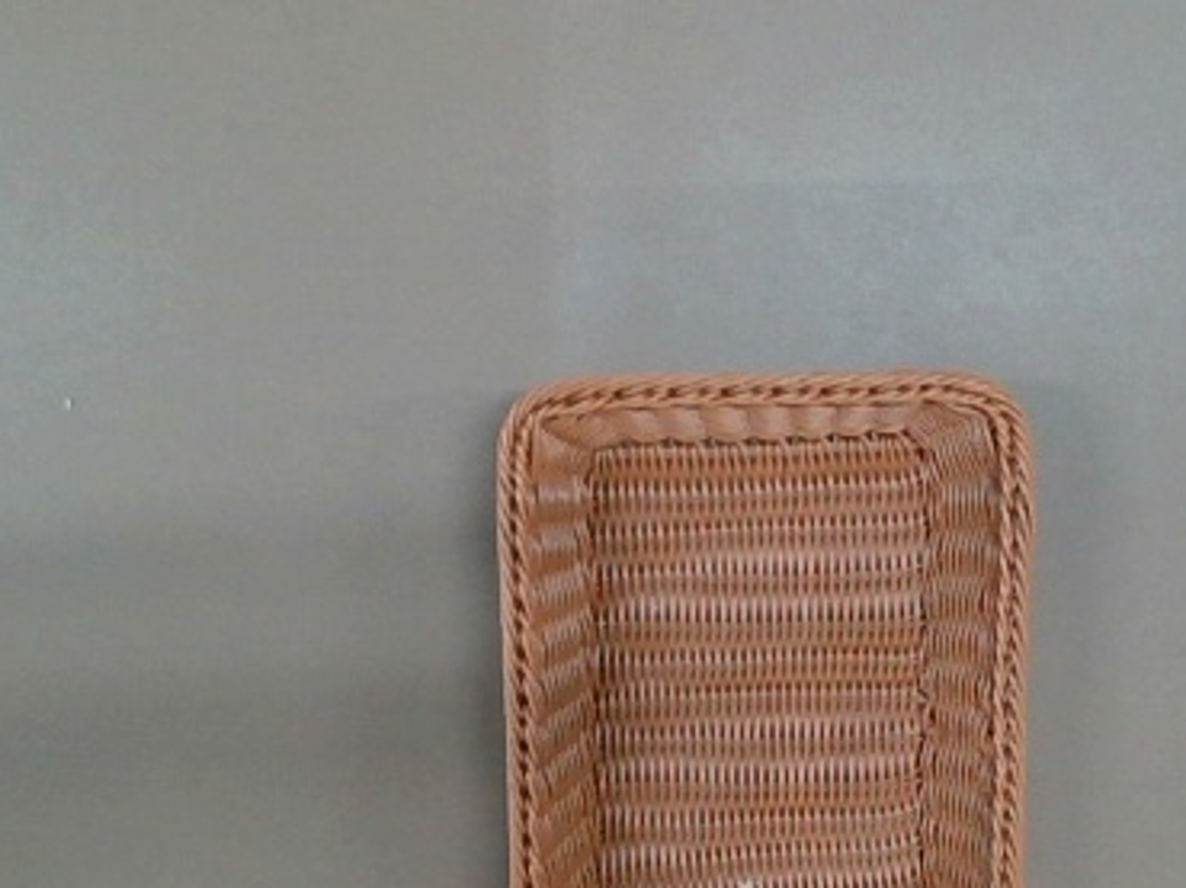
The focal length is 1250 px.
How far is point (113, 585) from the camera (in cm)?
62.1
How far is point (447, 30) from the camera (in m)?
0.590
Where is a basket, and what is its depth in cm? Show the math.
Pixel: (767, 569)
Endpoints: (510, 728), (1019, 721)
Apparent size = √((1019 − 510)² + (728 − 721)²) = 509 px
Physical size ≈ 24.0 cm
Depth = focal length × physical size / apparent size = 1250 × 24.0 / 509 = 58.9 cm
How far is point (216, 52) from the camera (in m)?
0.588
